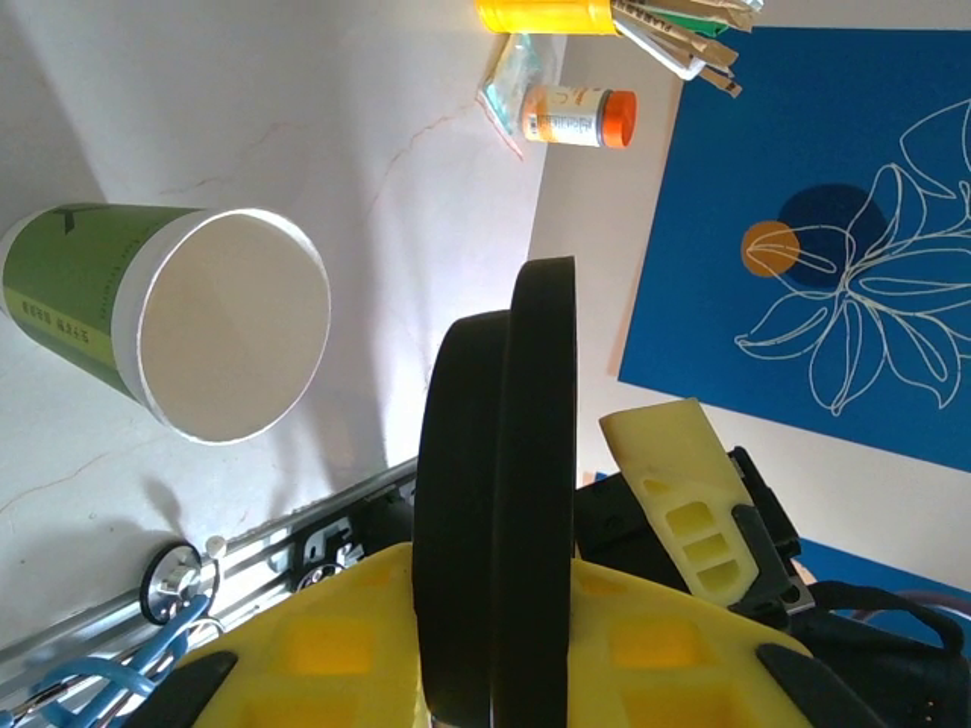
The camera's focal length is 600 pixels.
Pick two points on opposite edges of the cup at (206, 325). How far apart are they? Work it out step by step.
Real size ~ 12.1 cm
Endpoints: (11, 318), (328, 330)
Size in pixels = sqrt((328 - 11)**2 + (330 - 318)**2) = 317 px
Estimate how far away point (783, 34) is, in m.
0.627
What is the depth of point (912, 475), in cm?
62.7
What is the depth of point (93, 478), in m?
0.294
